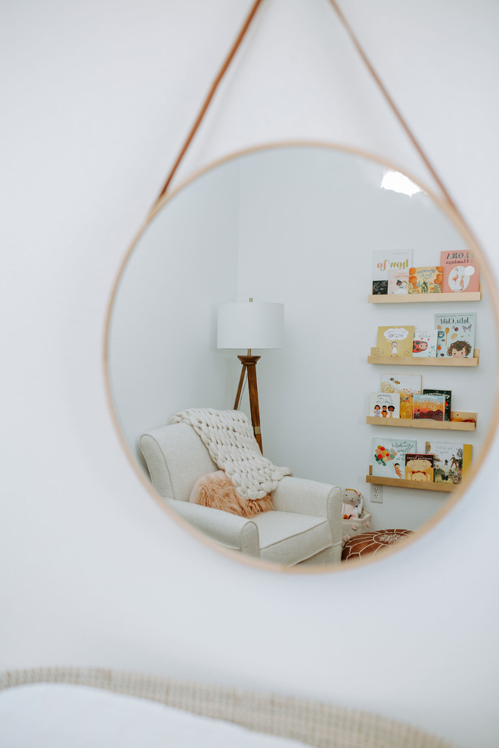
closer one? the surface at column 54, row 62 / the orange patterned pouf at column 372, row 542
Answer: orange patterned pouf at column 372, row 542
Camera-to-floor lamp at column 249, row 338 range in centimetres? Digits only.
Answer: 435
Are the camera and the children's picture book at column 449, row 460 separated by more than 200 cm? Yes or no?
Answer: Yes
